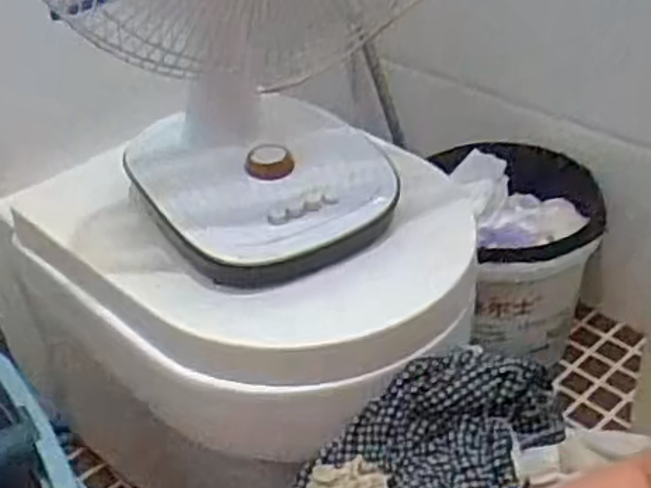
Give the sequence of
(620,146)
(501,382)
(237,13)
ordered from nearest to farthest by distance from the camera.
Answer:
(237,13)
(501,382)
(620,146)

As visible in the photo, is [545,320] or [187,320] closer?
[187,320]

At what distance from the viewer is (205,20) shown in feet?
1.984

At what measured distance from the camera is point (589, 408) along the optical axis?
115.5cm

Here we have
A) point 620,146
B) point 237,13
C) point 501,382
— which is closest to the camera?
point 237,13

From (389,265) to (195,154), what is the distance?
0.663 feet

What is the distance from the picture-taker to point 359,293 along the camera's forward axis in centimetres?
75.6

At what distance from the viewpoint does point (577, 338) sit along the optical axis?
1241mm

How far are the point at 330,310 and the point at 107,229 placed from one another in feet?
0.722

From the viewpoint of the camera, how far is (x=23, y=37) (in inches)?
38.24

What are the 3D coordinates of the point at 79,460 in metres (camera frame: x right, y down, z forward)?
(-0.329, 0.290, 1.129)

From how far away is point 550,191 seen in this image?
1.177 m

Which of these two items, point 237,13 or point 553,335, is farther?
point 553,335

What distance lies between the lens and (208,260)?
2.307 ft

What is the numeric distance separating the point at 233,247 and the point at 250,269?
2.3 cm

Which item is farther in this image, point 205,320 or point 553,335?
point 553,335

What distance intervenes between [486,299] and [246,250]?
48.7cm

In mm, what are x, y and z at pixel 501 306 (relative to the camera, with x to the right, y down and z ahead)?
(229, 82, 1124)

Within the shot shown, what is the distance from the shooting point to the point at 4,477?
0.802m

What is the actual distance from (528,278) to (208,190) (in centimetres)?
50.0

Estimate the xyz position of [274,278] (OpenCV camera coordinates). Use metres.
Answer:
(-0.043, 0.029, 0.724)

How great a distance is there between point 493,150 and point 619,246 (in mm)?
216

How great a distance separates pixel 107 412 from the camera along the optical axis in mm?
1224
